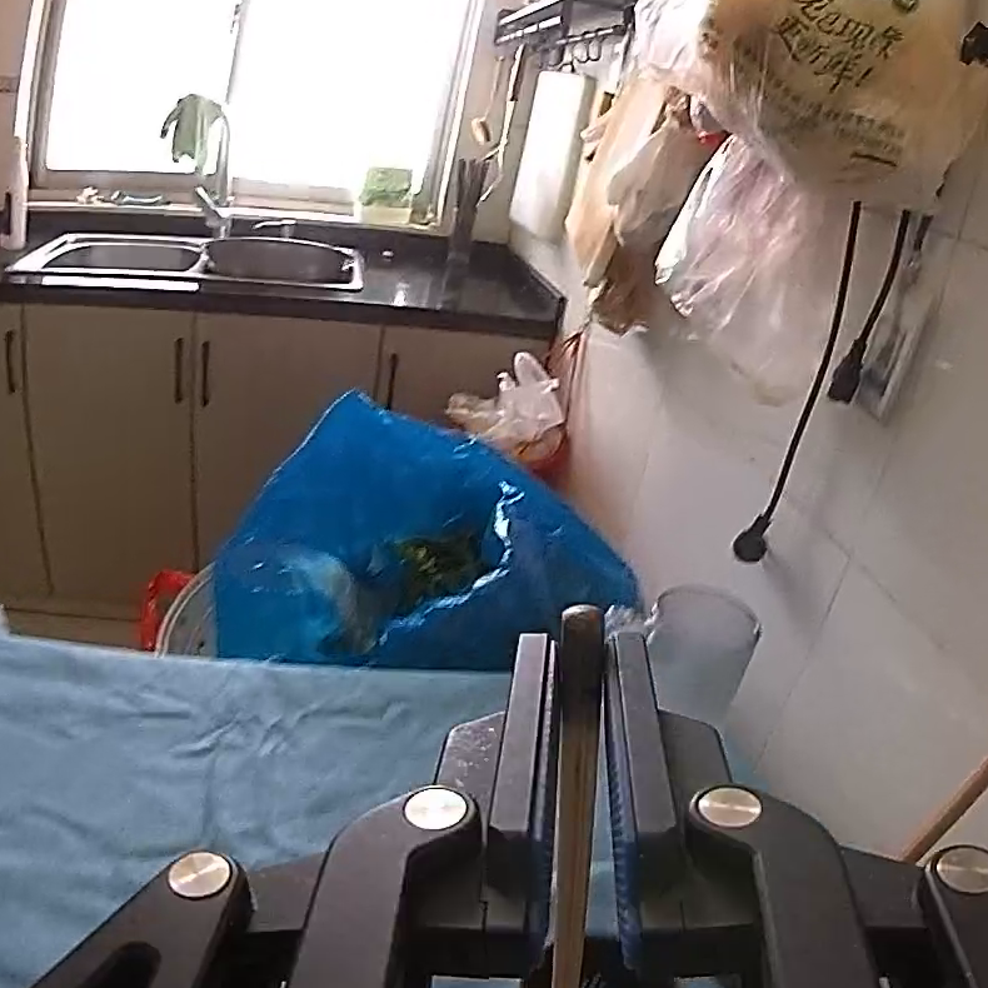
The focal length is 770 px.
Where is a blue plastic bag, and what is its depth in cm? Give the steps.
Pixel: (314, 578)
Edge pixels: (240, 522), (605, 543)
Size in pixels = sqrt((605 - 240)**2 + (543 - 522)**2) = 366 px
True size ~ 41.0 cm
Distance from the camera = focal length * true size / size in pixels = 770 * 41.0 / 366 = 86.3 cm
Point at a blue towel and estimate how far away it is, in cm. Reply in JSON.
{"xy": [29, 781], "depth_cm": 39.8}
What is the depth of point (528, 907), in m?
0.069
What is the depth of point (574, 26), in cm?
131.8
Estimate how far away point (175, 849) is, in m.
0.402
